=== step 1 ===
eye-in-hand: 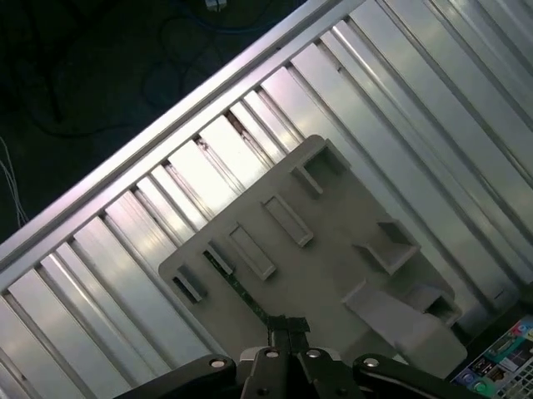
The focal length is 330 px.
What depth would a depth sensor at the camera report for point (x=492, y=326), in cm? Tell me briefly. Maybe 31.1 centimetres.
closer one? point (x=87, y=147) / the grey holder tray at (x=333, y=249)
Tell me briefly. That's the grey holder tray at (x=333, y=249).
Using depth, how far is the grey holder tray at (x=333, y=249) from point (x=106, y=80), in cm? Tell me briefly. Approximately 116.6 centimetres.
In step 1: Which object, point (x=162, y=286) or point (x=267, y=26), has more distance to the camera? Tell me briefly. Point (x=267, y=26) sits farther back.
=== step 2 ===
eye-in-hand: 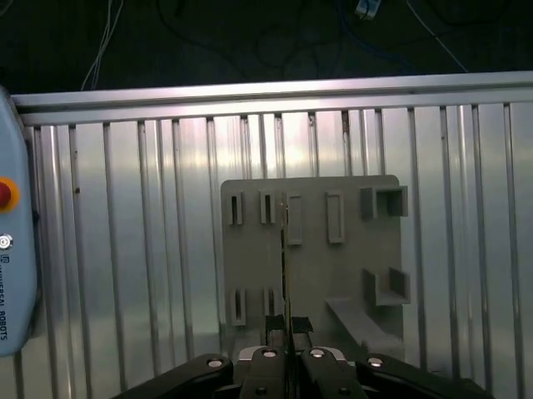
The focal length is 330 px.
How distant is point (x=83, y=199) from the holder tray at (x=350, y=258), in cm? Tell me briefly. Approximately 31.5 centimetres.
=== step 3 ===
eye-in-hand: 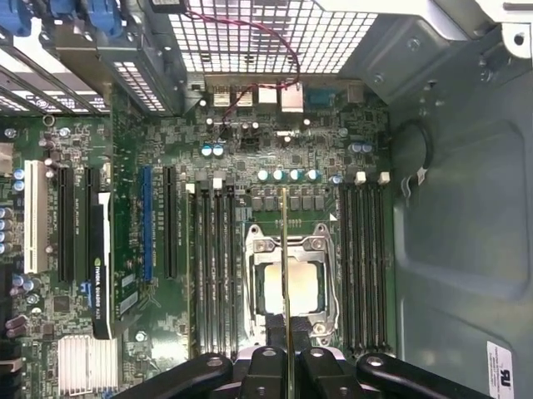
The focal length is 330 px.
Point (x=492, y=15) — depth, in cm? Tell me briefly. 13.8 centimetres from the camera.
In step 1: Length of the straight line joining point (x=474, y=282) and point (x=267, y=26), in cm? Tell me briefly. Roughly 115.6 centimetres in a straight line.
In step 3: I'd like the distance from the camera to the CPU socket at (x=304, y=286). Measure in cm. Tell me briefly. 26.6 centimetres, roughly.
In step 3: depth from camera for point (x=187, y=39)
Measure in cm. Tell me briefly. 19.2 centimetres.
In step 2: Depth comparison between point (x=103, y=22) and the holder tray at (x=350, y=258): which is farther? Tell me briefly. point (x=103, y=22)
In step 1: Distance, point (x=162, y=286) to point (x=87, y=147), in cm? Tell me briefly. They're about 103.2 centimetres apart.
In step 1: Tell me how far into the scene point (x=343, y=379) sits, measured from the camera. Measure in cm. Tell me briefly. About 10.1 centimetres.
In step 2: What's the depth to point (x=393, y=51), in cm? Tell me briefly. That's 124.8 centimetres.
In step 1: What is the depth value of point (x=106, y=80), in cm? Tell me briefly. It's 116.9 centimetres away.
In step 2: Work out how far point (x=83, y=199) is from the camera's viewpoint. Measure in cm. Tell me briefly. I'd estimate 37.8 centimetres.
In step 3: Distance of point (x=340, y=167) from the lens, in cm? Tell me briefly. I'd estimate 28.0 centimetres.
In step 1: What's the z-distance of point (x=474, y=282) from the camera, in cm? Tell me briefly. Approximately 33.0 centimetres.
